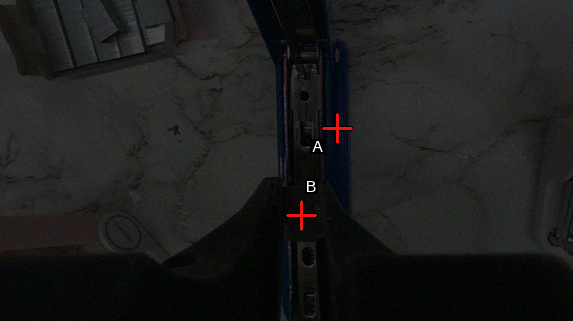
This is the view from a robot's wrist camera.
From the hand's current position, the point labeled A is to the right.
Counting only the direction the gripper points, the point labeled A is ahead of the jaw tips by three centimetres.
